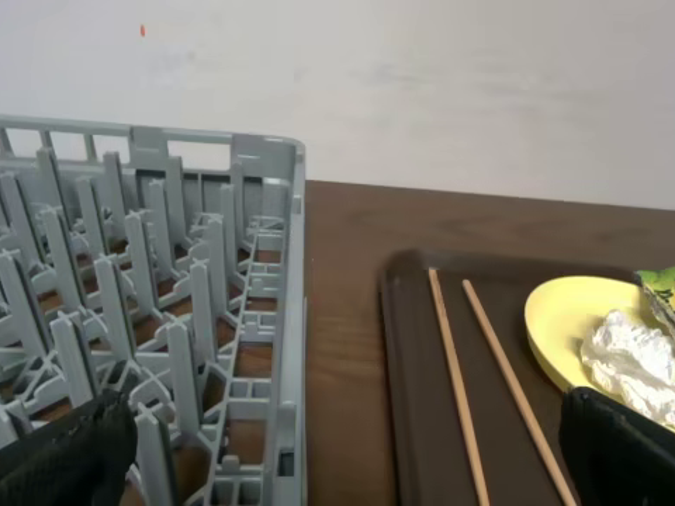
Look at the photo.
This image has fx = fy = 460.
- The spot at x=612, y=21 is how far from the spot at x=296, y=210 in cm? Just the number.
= 46.0
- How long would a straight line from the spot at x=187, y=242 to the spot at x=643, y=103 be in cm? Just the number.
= 56.7
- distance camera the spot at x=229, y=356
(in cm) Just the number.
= 30.8
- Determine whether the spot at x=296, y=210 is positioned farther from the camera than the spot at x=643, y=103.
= no
